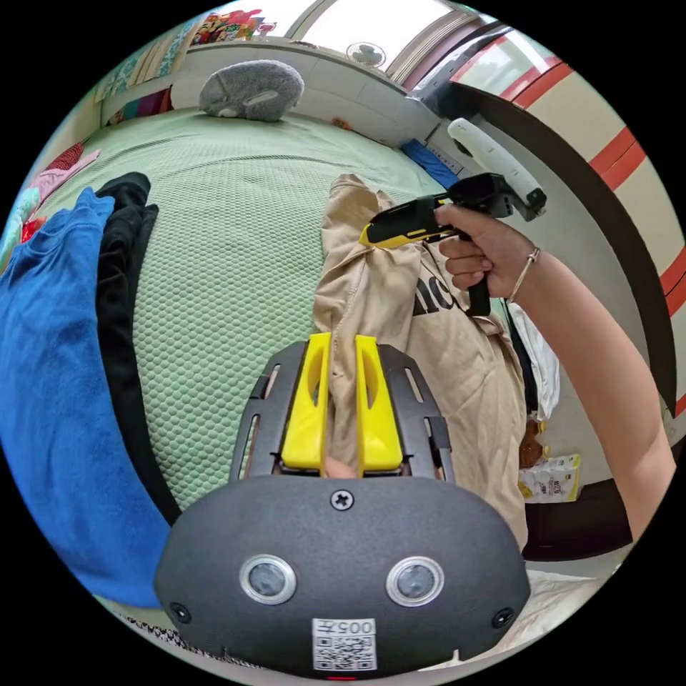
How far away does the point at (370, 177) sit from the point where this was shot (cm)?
That's 47.2 centimetres.
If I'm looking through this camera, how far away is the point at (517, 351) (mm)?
I'd say 415 millimetres.
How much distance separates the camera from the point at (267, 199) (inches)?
Somewhere near 9.4 inches.
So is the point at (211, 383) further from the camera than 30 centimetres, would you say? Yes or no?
No.
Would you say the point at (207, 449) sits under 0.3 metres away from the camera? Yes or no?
Yes.
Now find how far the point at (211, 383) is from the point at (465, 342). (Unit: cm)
Just about 36.8 centimetres.
